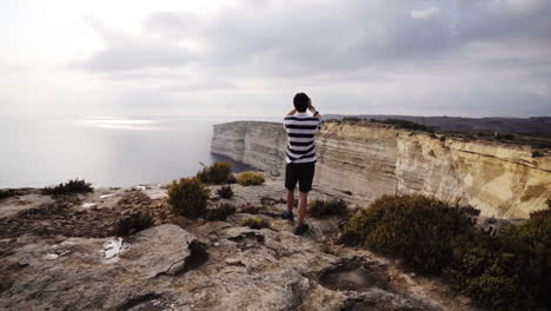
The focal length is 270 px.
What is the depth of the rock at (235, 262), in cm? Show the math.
Edges: (225, 262), (244, 263)
Physical size ≈ 29.9 cm
Apparent size = sqrt((244 - 225)^2 + (263 - 262)^2) = 19 px
Distance = focal length * physical size / apparent size = 270 * 29.9 / 19 = 424.9 cm
